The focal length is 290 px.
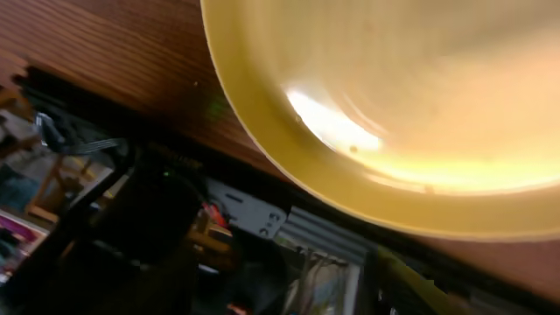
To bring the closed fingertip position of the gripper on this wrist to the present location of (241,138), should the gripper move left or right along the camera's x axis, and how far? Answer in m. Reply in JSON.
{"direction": "left", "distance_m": 0.030}

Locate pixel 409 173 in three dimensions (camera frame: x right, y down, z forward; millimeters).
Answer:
(69, 8, 151)

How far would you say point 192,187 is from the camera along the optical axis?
22.6 cm

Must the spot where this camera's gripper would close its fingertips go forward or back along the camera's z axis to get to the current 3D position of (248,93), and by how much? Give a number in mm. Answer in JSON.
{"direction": "forward", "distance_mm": 46}

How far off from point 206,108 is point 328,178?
0.104m

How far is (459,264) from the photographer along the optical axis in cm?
23.5

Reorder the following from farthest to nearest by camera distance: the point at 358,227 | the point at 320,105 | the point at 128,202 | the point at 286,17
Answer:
the point at 358,227, the point at 128,202, the point at 320,105, the point at 286,17

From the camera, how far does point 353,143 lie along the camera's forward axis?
155 mm

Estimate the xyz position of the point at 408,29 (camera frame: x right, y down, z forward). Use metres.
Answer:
(0.051, -0.052, 0.113)

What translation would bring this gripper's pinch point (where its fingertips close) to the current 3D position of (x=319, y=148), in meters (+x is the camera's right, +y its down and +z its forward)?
(0.022, -0.039, 0.064)

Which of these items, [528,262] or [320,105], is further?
[528,262]

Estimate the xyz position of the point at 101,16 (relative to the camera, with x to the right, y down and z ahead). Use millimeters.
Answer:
(-110, -87, 171)

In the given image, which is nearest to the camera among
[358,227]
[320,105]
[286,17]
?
[286,17]

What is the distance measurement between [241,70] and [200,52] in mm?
47

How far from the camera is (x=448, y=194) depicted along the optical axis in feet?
0.481

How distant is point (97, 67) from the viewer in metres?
0.210

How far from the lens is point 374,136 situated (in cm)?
15.0

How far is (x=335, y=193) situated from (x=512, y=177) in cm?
8.3

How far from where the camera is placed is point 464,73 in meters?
0.117

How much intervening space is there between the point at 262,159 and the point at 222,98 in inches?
2.40

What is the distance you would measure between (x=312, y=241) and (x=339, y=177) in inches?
4.52

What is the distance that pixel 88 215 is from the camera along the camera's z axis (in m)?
0.182

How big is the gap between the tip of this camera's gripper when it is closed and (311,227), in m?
0.149

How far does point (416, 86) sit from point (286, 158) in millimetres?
71

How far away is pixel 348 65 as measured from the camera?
13.1 centimetres

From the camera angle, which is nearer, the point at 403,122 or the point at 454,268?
the point at 403,122

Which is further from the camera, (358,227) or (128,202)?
(358,227)
